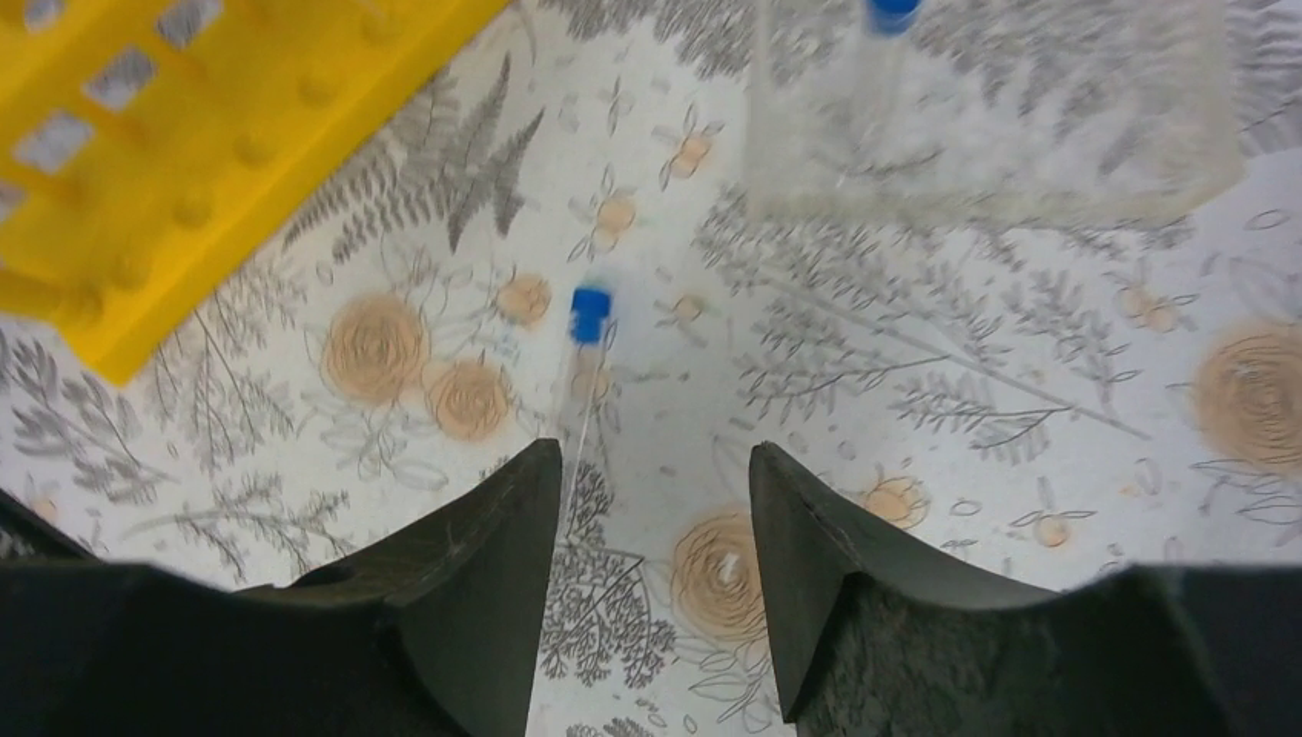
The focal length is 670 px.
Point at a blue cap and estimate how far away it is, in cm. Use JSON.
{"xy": [590, 306], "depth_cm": 22.1}
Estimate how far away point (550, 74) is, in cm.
24.5
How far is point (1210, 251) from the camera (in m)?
0.208
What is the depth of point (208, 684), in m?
0.039
